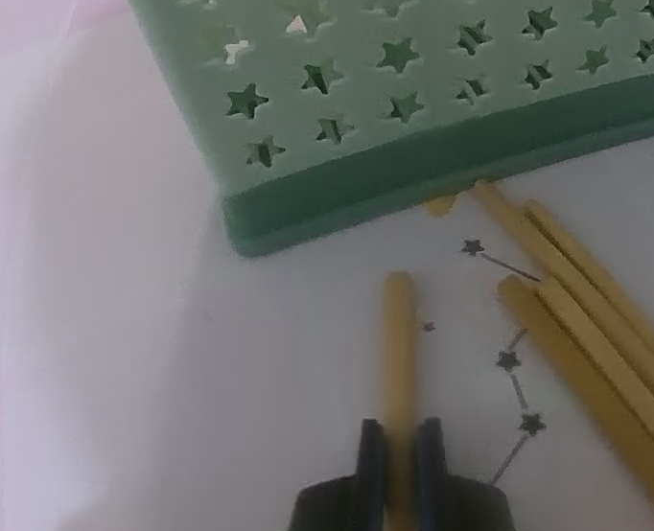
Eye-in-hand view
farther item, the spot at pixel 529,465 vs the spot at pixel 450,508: spot at pixel 529,465
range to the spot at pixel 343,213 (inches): 6.3
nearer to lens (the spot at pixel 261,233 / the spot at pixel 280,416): spot at pixel 280,416
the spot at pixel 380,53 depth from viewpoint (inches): 5.2
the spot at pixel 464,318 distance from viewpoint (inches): 5.4
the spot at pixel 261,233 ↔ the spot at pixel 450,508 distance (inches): 3.9
